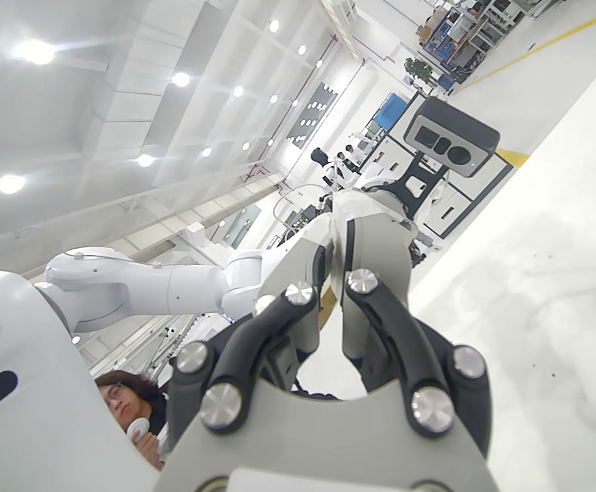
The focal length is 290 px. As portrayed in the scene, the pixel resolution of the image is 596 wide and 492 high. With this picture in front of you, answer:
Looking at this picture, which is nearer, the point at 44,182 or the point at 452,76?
the point at 44,182

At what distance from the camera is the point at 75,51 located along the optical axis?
8.916 feet

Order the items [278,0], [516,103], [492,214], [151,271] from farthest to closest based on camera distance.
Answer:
1. [278,0]
2. [516,103]
3. [151,271]
4. [492,214]

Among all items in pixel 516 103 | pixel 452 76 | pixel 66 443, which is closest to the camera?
pixel 66 443

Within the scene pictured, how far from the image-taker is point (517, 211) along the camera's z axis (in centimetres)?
41.2

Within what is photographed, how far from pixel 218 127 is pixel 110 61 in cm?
243.4

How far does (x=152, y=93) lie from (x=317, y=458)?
470.0 centimetres

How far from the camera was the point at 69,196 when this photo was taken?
3.875 meters

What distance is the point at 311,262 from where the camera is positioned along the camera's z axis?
3.88 inches

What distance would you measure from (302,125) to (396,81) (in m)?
2.203

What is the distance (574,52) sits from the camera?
2052 millimetres

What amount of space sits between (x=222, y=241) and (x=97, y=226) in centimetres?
241.6

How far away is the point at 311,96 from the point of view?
235.68 inches

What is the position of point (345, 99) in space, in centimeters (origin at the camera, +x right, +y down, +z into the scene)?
(105.0, -316.3, 576.3)

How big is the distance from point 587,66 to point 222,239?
244.76 inches

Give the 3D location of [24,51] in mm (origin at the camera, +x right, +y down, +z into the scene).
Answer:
(-2548, -1766, 2358)

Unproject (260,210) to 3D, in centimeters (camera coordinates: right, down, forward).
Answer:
(-76.3, -78.5, 616.1)

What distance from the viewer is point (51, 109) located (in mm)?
2969

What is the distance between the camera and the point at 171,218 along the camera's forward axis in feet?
19.536

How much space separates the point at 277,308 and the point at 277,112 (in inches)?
273.19

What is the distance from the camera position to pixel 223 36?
13.034 feet

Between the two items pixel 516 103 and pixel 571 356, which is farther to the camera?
pixel 516 103

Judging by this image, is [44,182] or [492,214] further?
[44,182]
